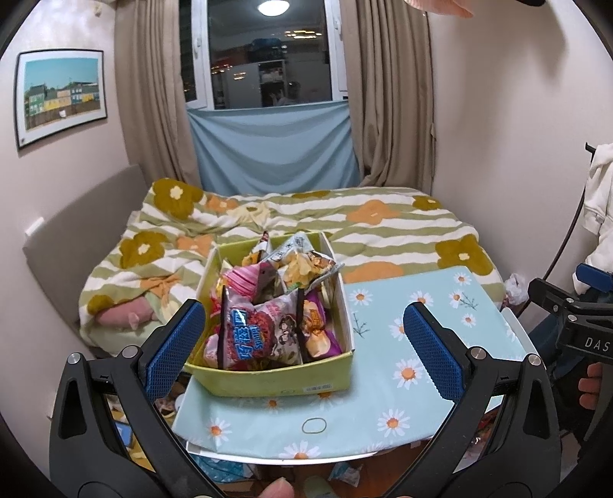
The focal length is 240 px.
the depth at the pink bag at (249, 278) (millimeters)?
365 mm

The yellow-green box at (276, 377) — depth (millimeters)?
266 mm

The chip bag at (307, 264) vs the spot at (134, 188), which is nearer the lens?
the chip bag at (307, 264)

Estimate the distance between the camera and the spot at (322, 225). Answer in millimeters.
1144 mm

Compute the depth of the spot at (110, 224) in camera coordinates. Answer in millimeters.
990 mm

Report the depth value at the spot at (255, 80). Answer in millimeters.
1374 mm

For my depth test, please say which of the spot at (372, 292) and the spot at (373, 359) is the farther object.
the spot at (372, 292)

What distance is the spot at (474, 68) from the camera at (millimeters)?
773 mm

